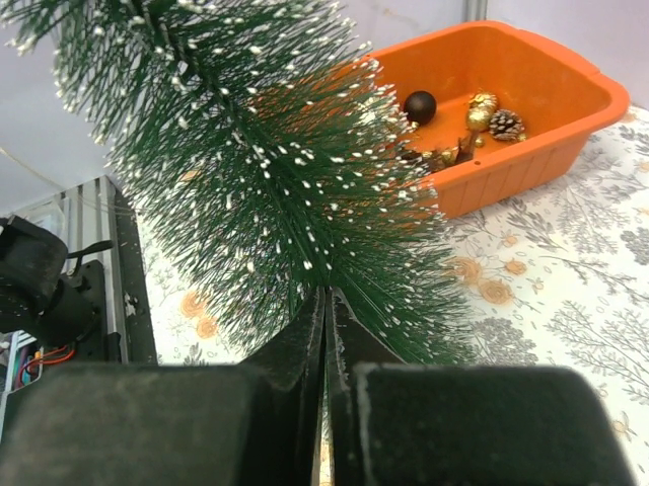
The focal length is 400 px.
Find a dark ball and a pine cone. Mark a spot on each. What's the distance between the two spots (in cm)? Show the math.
Dark ball: pixel (420, 106), depth ≈ 56.3 cm
Pine cone: pixel (505, 124), depth ≈ 51.5 cm
Difference across the image ≈ 10.8 cm
Depth difference = 56.3 - 51.5 = 4.8 cm
Straight-line distance = sqrt(difference across the image^2 + depth difference^2) = sqrt(10.8^2 + 4.8^2) = 11.8 cm
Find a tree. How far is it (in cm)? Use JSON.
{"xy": [254, 131], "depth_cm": 13.5}
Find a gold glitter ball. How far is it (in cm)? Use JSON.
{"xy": [479, 116], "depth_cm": 54.2}
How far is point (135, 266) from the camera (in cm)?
54.0
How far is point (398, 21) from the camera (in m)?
0.697
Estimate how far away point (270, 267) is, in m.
0.151
